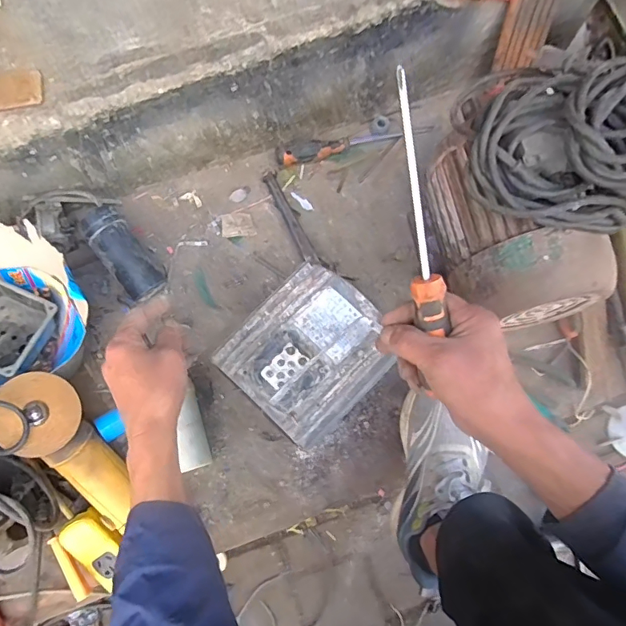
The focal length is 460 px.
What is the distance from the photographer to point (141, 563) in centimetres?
31.2

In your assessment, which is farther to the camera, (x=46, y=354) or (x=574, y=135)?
(x=46, y=354)

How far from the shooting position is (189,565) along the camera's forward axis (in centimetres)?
32.1

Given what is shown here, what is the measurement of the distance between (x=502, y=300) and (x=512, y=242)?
0.063 metres

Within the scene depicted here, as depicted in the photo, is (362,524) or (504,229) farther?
(362,524)

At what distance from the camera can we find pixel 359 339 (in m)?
0.497

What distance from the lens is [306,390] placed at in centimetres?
47.4

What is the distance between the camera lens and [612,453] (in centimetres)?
84.4

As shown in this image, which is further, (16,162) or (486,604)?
(16,162)

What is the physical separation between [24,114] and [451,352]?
53.4 cm

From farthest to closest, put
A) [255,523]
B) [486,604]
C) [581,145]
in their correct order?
1. [255,523]
2. [581,145]
3. [486,604]

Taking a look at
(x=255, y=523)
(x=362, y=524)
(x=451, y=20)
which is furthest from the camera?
(x=362, y=524)

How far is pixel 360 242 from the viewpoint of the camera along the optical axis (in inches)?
28.35

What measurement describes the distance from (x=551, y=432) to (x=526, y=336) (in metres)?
0.384

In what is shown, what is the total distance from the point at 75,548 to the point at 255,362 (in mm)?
349

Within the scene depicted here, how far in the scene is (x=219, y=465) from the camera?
60.1 cm

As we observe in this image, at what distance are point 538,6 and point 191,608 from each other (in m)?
0.824

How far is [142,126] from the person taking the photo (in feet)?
1.959

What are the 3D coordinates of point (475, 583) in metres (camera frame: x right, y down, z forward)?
(0.142, 0.242, 0.400)

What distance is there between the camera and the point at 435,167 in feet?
2.077

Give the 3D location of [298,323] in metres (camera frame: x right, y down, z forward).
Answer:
(-0.019, 0.015, 0.490)

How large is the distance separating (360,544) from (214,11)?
791mm

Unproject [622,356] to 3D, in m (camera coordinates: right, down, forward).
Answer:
(0.414, 0.067, 0.678)
